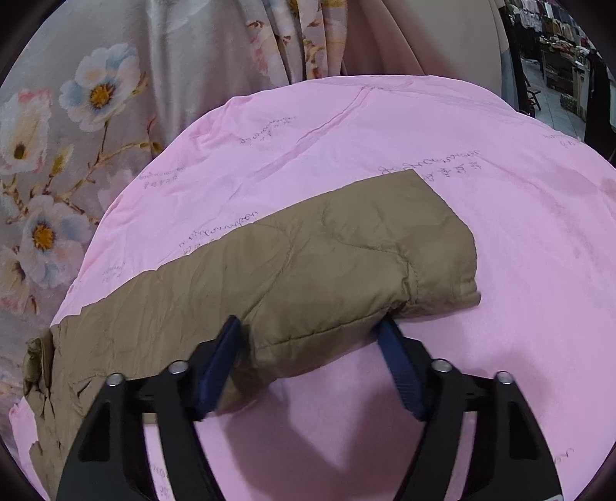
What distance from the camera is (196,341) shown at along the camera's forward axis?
0.436ft

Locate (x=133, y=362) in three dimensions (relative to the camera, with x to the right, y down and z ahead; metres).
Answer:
(-0.146, 0.086, 0.145)

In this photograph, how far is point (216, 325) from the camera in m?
0.134

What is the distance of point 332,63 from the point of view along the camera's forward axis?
1.280ft

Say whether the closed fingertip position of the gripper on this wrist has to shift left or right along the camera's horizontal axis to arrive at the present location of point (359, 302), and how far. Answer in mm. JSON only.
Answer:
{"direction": "right", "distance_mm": 21}

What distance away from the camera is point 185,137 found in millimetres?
364

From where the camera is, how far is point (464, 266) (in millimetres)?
96

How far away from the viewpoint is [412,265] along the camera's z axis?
104 millimetres

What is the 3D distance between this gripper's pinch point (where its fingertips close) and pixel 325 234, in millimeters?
52

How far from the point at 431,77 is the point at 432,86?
100 millimetres

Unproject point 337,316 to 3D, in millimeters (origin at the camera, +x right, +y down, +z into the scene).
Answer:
(12, 26, 105)

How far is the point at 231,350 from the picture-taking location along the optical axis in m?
0.098

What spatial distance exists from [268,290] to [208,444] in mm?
98

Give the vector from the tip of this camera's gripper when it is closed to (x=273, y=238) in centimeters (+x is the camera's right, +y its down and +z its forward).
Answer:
(-2.5, -5.0, 2.6)

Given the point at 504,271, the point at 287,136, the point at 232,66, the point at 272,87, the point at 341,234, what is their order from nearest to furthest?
the point at 504,271, the point at 341,234, the point at 287,136, the point at 232,66, the point at 272,87

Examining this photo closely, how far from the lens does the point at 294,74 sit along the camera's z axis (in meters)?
0.400

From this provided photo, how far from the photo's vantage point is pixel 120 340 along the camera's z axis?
16.2cm

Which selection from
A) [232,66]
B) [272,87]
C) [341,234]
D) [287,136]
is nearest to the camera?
[341,234]

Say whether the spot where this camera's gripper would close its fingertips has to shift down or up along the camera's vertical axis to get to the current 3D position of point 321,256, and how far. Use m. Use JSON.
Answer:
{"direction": "up", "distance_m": 0.038}

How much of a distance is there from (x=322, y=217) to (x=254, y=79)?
0.441 meters

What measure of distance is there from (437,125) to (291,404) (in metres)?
0.263

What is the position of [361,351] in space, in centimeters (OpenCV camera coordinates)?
(2.4, 4.3, 10.3)

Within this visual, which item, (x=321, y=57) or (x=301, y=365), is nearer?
(x=301, y=365)

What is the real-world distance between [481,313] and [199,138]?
466mm

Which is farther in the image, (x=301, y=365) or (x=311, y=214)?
(x=311, y=214)

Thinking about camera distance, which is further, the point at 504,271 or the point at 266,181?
the point at 266,181

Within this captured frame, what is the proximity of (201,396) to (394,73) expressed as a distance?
0.712 metres
